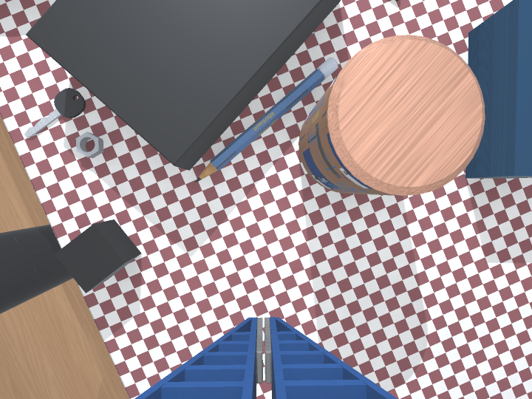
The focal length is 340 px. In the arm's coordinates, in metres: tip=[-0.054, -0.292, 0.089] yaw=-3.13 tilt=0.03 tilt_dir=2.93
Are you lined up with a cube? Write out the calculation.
Cube: pixel (97, 254)
Going straight down, the gripper lands at: (259, 265)
Error right in the image ≈ -0.108 m
Error up in the image ≈ 0.016 m
Image right, in the arm's axes = (cos(yaw), sin(yaw)) = (cos(-3.13), sin(-3.13)) = (-1.000, -0.012)
Image up, in the arm's axes = (-sin(yaw), cos(yaw)) = (0.012, -1.000)
Move = error right × image right + error up × image up = -0.108 × (-1.000, -0.012) + 0.016 × (0.012, -1.000) = (0.108, -0.015) m
Target = tip + move = (-0.054, -0.292) + (0.108, -0.015) = (0.054, -0.307) m
Distance to move = √(0.108² + (-0.015)²) = 0.109 m
Lined up (within 0.02 m)? 0.109 ≥ 0.02, so no
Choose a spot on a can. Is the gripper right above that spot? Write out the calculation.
Can: pixel (394, 120)
Going straight down, the gripper lands at: (259, 265)
Error right in the image ≈ 0.061 m
Error up in the image ≈ 0.089 m
Image right, in the arm's axes = (cos(yaw), sin(yaw)) = (cos(-3.13), sin(-3.13)) = (-1.000, -0.012)
Image up, in the arm's axes = (-sin(yaw), cos(yaw)) = (0.012, -1.000)
Move = error right × image right + error up × image up = 0.061 × (-1.000, -0.012) + 0.089 × (0.012, -1.000) = (-0.060, -0.090) m
Target = tip + move = (-0.054, -0.292) + (-0.060, -0.090) = (-0.114, -0.382) m
Distance to move = √((-0.060)² + (-0.090)²) = 0.108 m
Lined up (within 0.02 m)? 0.108 ≥ 0.02, so no
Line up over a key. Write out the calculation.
Key: pixel (63, 108)
Going straight down, the gripper lands at: (259, 265)
Error right in the image ≈ -0.144 m
Error up in the image ≈ 0.120 m
Image right, in the arm's axes = (cos(yaw), sin(yaw)) = (cos(-3.13), sin(-3.13)) = (-1.000, -0.012)
Image up, in the arm's axes = (-sin(yaw), cos(yaw)) = (0.012, -1.000)
Move = error right × image right + error up × image up = -0.144 × (-1.000, -0.012) + 0.120 × (0.012, -1.000) = (0.145, -0.118) m
Target = tip + move = (-0.054, -0.292) + (0.145, -0.118) = (0.091, -0.410) m
Distance to move = √(0.145² + (-0.118)²) = 0.187 m
Lined up before moving (within 0.02 m)? 0.187 ≥ 0.02, so no
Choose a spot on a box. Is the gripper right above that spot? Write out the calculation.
Box: pixel (176, 60)
Going straight down, the gripper lands at: (259, 265)
Error right in the image ≈ -0.049 m
Error up in the image ≈ 0.138 m
Image right, in the arm's axes = (cos(yaw), sin(yaw)) = (cos(-3.13), sin(-3.13)) = (-1.000, -0.012)
Image up, in the arm's axes = (-sin(yaw), cos(yaw)) = (0.012, -1.000)
Move = error right × image right + error up × image up = -0.049 × (-1.000, -0.012) + 0.138 × (0.012, -1.000) = (0.051, -0.137) m
Target = tip + move = (-0.054, -0.292) + (0.051, -0.137) = (-0.003, -0.429) m
Distance to move = √(0.051² + (-0.137)²) = 0.146 m
Lined up (within 0.02 m)? 0.146 ≥ 0.02, so no
